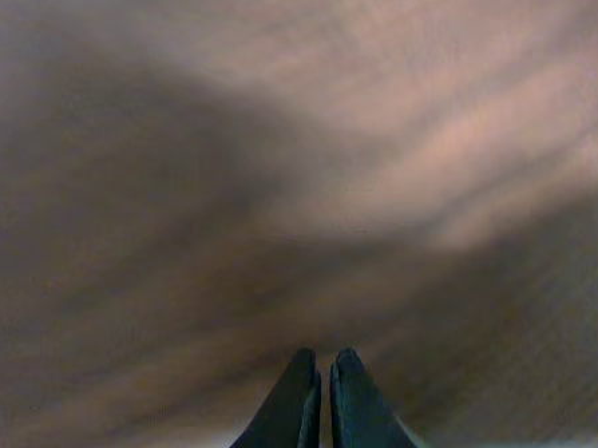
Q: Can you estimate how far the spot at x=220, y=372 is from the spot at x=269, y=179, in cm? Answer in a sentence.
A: The estimated distance from the spot at x=220, y=372 to the spot at x=269, y=179 is 5.1 cm.
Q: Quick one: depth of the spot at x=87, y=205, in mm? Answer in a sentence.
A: The depth of the spot at x=87, y=205 is 110 mm.
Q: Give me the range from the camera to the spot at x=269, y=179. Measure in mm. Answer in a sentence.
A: The estimated depth of the spot at x=269, y=179 from the camera is 117 mm.
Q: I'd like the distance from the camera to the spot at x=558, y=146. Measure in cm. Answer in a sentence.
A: In camera coordinates, the spot at x=558, y=146 has a depth of 13.1 cm.
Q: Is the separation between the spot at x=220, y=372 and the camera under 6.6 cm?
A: no
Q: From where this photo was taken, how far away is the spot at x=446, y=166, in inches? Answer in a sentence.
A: The distance from the camera to the spot at x=446, y=166 is 4.9 in.
